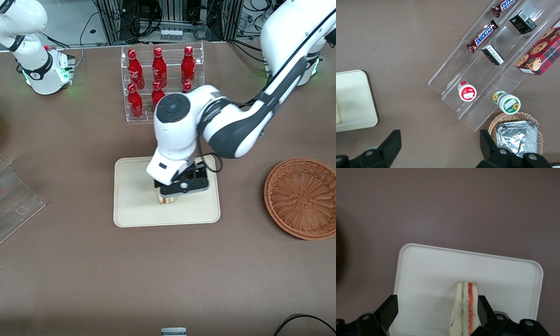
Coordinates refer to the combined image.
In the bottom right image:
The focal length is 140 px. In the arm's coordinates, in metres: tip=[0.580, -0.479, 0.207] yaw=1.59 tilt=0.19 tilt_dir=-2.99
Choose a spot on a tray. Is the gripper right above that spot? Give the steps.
Tray: at (427, 273)
Going straight down, the gripper lands at: (445, 275)
Error right in the picture ≈ -0.051 m
Error up in the picture ≈ 0.006 m
Picture right, in the arm's axes = (cos(yaw), sin(yaw)) = (cos(1.59), sin(1.59)) = (-0.019, 1.000)
Picture up, in the arm's axes = (-sin(yaw), cos(yaw)) = (-1.000, -0.019)
Move = error right * picture right + error up * picture up = -0.051 * (-0.019, 1.000) + 0.006 * (-1.000, -0.019) = (-0.005, -0.051) m
Target = tip + move = (0.580, -0.479) + (-0.005, -0.051) = (0.575, -0.530) m
Distance to move = sqrt((-0.005)^2 + (-0.051)^2) = 0.051 m
Lined up (within 0.02 m)? 0.051 >= 0.02, so no
